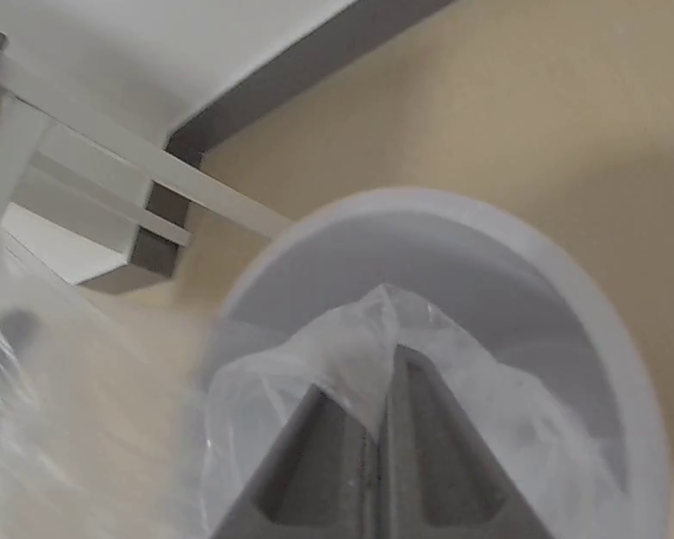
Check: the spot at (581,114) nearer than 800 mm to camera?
yes
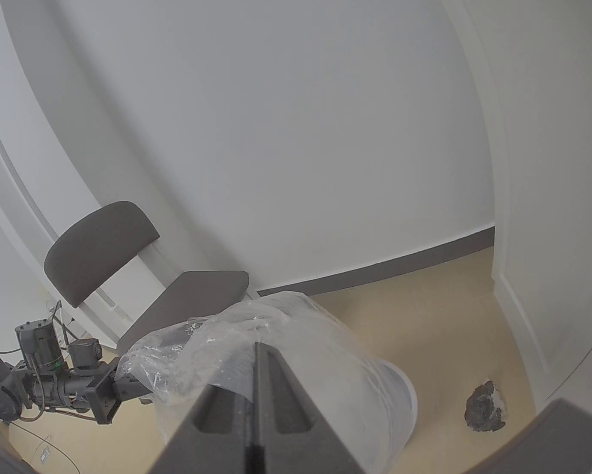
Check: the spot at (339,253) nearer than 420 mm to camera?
no
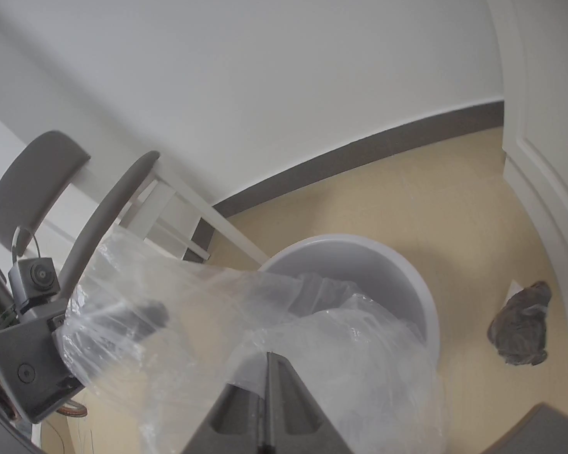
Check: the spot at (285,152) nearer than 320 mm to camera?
no
